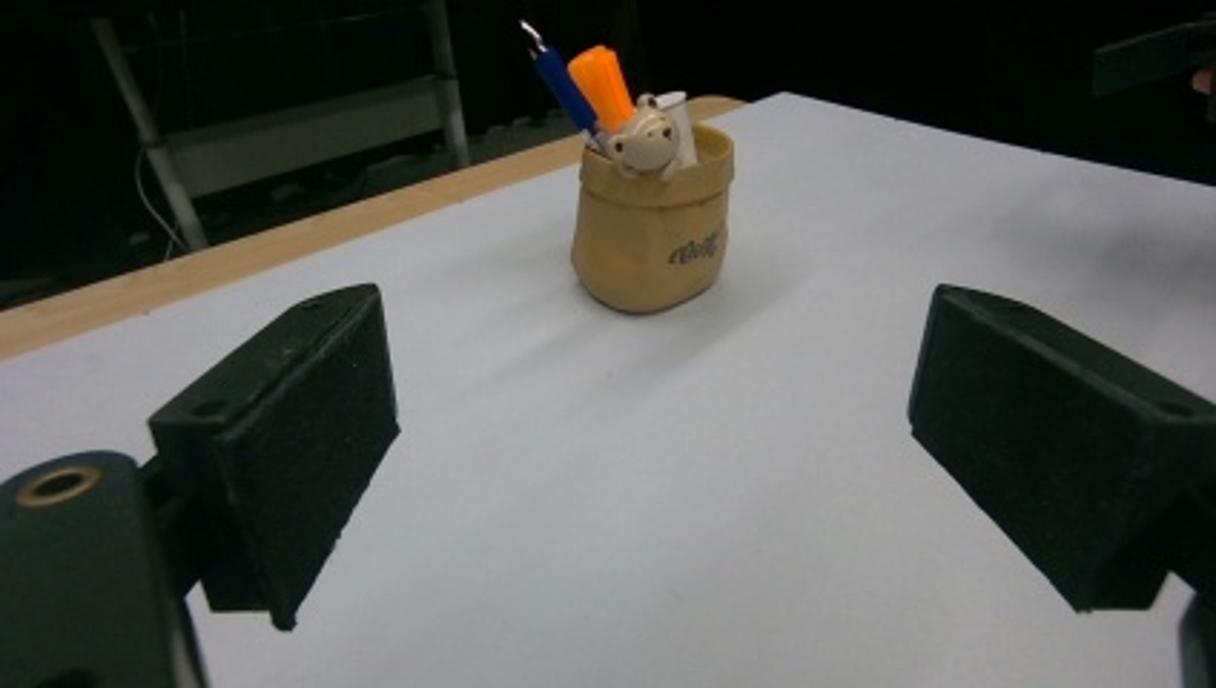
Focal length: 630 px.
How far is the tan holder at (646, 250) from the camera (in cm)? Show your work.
Real span ≈ 7.7 cm
Edges: (578, 210), (726, 223)
Apparent span = √((726 - 578)² + (223 - 210)²) = 149 px
Distance from the camera = focal length × real span / apparent span = 630 × 7.7 / 149 = 32.6 cm
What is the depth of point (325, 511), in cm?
7.7
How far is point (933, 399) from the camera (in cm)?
9.4
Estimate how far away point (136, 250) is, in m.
1.504
